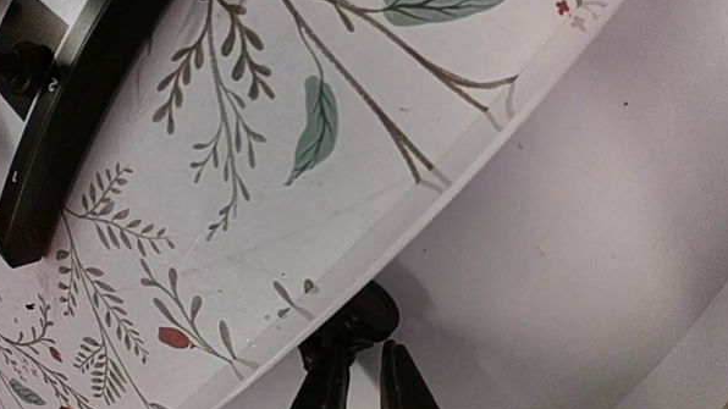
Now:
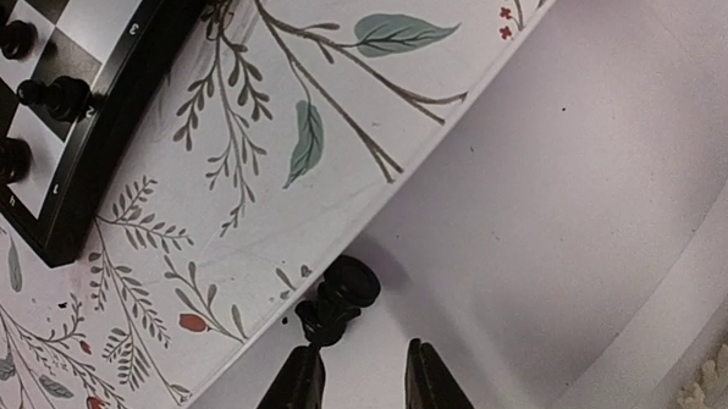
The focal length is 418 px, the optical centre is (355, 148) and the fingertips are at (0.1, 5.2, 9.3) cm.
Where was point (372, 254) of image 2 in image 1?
[391, 273]
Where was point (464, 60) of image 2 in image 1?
[514, 36]
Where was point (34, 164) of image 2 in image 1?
out of view
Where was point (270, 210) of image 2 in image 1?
[268, 211]
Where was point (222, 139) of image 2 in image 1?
[212, 122]
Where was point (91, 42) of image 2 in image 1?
[59, 1]
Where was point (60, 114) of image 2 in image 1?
[18, 87]
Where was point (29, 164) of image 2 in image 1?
out of view
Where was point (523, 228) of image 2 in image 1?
[572, 243]
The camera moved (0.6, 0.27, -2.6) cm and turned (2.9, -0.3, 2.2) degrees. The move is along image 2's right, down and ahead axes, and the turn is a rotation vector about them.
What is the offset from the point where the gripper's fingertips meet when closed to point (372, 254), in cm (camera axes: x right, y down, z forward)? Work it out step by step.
Same point in image 1: (391, 273)
Lens distortion: small
With the camera's turn undone = (391, 273) rotated by (-2.9, 0.3, -2.2) degrees = (399, 295)
Shift in y = 295 - 254 = 41 px
Pixels from centre = 295 - 148 = 147 px
Depth = (focal length × move down - pixels from centre × move ahead) / shift = (418 × 0.27 - 147 × (-2.6)) / 41 = (112.86 - (-382.2)) / 41 = 495.06 / 41 = 12.1 cm
Right of the camera = (x - centre x) × depth / focal length = (372 - 355) × 12.1 / 418 = 0.5 cm
Down from the camera = (y - centre y) × depth / focal length = (254 - 148) × 12.1 / 418 = 3.1 cm
Offset = (right, down, depth) - fingertips = (0.5, 3.1, 12.1) - (0.1, 5.2, 9.3) = (0.4, -2.1, 2.8) cm
Would closing now pinch that exact spot? no
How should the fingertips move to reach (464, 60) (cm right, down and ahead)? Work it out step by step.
Same point in image 1: (514, 36)
Lens distortion: too large to triangulate
Depth by eye ≈ 12.6 cm
Right of the camera ≈ 3.4 cm
Down from the camera ≈ -2.8 cm
Offset = (right, down, depth) - fingertips = (3.4, -2.8, 12.6) - (0.1, 5.2, 9.3) = (3.3, -8.0, 3.3) cm
Would closing now pinch that exact spot? no
